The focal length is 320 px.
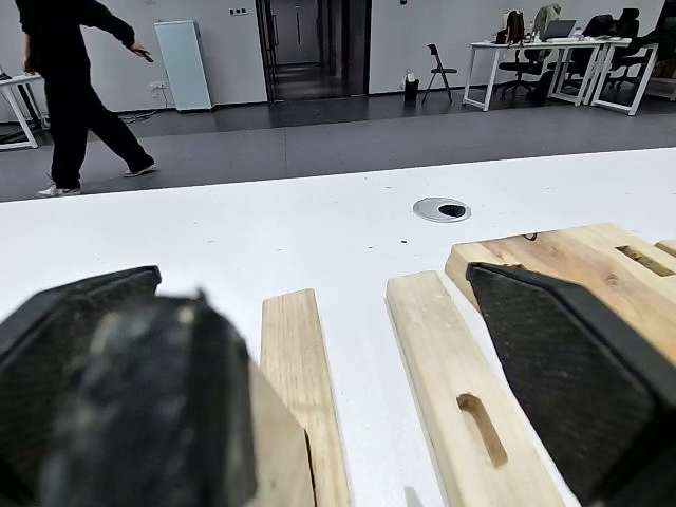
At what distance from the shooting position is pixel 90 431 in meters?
0.067

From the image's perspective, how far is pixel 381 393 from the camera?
0.592 ft

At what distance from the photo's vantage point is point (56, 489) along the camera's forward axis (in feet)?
0.186

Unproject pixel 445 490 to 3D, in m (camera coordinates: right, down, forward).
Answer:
(0.047, 0.094, 0.134)

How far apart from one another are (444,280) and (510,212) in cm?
15.0

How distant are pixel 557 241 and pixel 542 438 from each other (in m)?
0.230

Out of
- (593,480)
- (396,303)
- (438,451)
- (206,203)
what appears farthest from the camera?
(206,203)

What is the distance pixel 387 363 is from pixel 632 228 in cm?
29.5

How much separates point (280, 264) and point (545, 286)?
0.232 m

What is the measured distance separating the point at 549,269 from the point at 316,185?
0.273m

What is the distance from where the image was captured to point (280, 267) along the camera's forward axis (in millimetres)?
278

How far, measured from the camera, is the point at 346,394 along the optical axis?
0.182 metres

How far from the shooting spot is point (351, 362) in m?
0.199

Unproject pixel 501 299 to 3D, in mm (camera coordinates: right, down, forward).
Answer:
(44, 9, 83)

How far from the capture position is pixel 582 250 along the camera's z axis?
9.47 inches

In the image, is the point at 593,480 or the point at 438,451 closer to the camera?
the point at 593,480

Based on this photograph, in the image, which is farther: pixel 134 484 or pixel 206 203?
pixel 206 203

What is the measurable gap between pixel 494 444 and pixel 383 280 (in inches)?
5.63

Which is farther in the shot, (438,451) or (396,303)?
(396,303)

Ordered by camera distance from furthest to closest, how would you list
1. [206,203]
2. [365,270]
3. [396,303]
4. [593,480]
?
1. [206,203]
2. [365,270]
3. [396,303]
4. [593,480]

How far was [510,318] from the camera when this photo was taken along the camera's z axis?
0.079m

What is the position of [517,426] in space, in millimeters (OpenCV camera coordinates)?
(79, 69, 138)

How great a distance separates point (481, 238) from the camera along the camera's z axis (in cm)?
30.5
